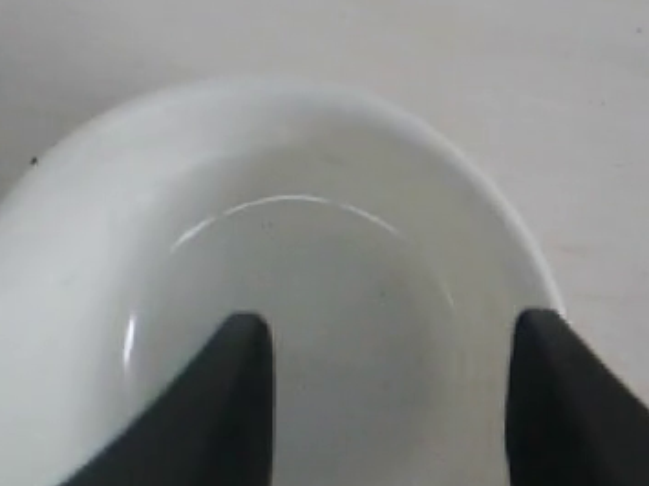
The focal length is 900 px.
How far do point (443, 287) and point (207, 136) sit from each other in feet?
0.240

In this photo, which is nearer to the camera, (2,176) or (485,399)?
(485,399)

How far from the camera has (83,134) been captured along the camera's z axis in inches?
7.17

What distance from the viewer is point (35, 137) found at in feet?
0.805

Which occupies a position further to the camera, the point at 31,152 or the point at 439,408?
the point at 31,152

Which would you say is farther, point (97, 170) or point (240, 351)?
point (97, 170)

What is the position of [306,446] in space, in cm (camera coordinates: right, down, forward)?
(-0.4, 5.0, 23.2)

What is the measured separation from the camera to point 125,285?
0.752 feet

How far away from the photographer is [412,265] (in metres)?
0.224

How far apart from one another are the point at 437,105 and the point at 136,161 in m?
0.075

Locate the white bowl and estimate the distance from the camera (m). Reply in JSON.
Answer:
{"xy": [287, 165], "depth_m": 0.204}

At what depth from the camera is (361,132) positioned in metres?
0.188

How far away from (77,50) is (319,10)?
66 millimetres

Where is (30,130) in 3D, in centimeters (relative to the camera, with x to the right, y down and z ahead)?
(-7.8, -3.0, 24.6)

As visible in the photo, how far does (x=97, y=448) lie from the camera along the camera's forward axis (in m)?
0.241

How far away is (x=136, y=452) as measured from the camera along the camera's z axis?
3.40 inches

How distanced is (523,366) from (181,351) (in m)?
0.144

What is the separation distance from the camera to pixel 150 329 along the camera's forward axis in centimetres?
23.4
